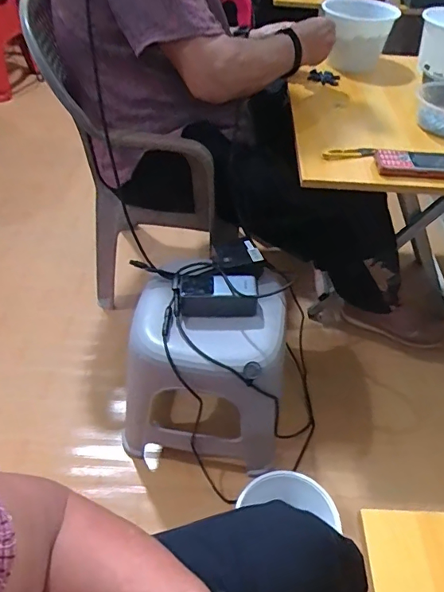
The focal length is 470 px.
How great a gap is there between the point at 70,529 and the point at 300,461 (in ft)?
2.148

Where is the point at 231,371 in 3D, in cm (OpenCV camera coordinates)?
(1.4, 11.3, 69.7)

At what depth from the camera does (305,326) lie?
3.590 feet

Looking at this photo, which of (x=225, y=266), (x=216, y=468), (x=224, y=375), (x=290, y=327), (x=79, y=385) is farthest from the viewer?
(x=290, y=327)

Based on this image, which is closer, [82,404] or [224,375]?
[224,375]

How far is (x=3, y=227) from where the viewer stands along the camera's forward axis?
1.243 meters

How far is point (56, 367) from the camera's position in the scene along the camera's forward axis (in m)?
0.984

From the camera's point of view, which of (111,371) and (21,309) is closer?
(111,371)

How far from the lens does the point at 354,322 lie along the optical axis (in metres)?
1.146

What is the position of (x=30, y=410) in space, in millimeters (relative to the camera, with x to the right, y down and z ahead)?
(-389, 232, 954)

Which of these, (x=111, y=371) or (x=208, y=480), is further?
(x=111, y=371)

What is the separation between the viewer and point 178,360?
0.717 meters

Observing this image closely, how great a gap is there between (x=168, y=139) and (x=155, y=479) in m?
0.619

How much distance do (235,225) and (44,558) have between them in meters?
0.755

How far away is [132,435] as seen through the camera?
37.02 inches

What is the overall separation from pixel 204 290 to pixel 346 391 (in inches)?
18.03

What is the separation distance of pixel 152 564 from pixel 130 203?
2.407 feet

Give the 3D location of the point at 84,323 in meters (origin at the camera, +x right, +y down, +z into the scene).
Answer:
(-0.330, 0.066, 1.128)

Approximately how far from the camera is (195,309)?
0.757 meters

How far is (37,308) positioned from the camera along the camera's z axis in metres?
1.125

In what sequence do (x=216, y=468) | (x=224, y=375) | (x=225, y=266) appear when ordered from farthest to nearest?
1. (x=216, y=468)
2. (x=225, y=266)
3. (x=224, y=375)

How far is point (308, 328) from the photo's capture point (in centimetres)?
109.8

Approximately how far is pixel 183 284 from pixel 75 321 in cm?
47.1
